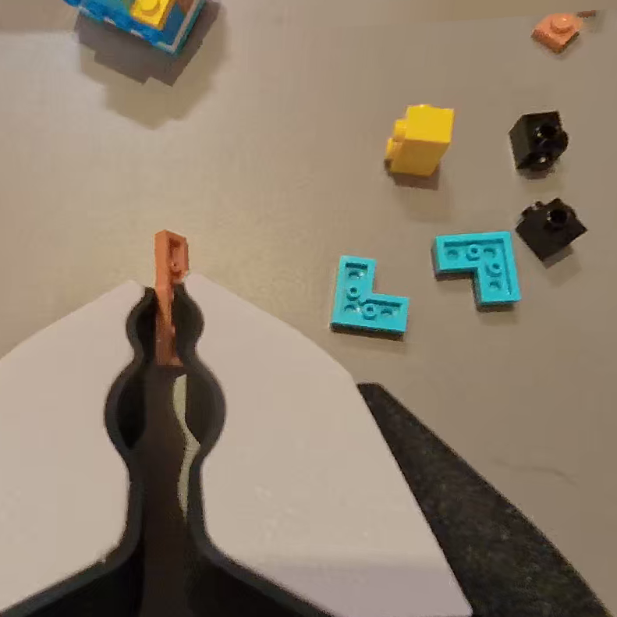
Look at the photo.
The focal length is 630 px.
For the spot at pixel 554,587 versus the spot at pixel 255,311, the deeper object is the spot at pixel 255,311.
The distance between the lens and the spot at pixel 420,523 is 7.8 cm.
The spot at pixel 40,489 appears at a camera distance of 7.2 cm.
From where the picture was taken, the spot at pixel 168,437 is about 13.8 cm away.
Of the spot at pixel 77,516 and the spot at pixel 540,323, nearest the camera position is the spot at pixel 77,516.
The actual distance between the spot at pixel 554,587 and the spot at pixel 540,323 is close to 8.8 cm.
